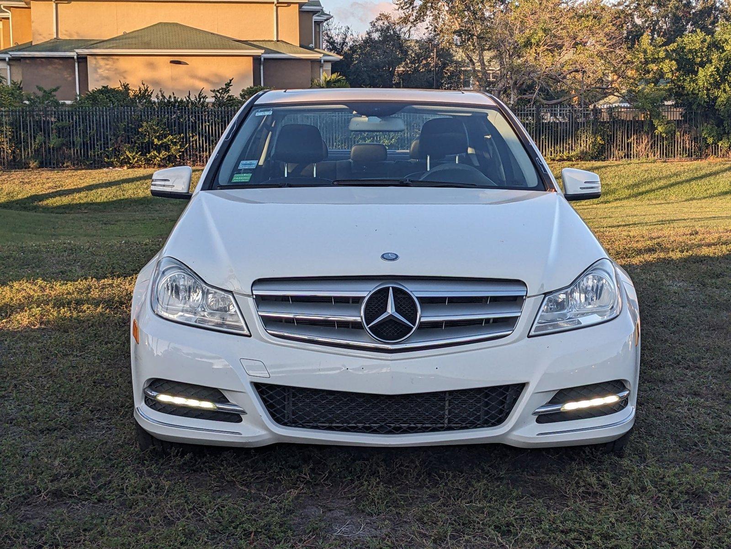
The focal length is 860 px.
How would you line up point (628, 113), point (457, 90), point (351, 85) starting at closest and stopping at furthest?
point (457, 90) < point (628, 113) < point (351, 85)

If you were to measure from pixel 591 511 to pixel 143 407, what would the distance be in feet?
5.56

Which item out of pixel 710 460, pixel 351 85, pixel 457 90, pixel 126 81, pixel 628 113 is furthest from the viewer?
pixel 351 85

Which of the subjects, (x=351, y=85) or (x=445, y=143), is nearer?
(x=445, y=143)

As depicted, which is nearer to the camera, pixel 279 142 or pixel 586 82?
pixel 279 142

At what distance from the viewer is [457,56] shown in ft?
123

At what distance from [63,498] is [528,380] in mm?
1748

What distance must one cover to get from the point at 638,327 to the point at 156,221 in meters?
13.4

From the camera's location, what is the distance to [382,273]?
3104 millimetres

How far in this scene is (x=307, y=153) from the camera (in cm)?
470

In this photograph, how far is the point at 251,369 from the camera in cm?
304

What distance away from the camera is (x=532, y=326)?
3098 mm

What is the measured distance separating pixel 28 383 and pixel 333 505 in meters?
2.16

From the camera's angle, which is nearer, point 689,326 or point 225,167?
point 225,167

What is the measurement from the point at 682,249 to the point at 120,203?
1253cm

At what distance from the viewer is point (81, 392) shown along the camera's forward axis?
4.39 metres

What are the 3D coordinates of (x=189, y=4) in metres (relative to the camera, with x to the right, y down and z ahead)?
(-7.26, -11.11, 35.44)

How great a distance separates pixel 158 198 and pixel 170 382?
16230 mm

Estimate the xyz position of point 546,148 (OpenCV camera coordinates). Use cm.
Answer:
(499, -347, 2372)

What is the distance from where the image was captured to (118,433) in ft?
12.5

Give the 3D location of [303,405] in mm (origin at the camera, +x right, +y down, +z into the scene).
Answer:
(-225, 470, 3098)

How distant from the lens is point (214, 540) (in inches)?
113

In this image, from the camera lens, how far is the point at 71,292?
6660 mm
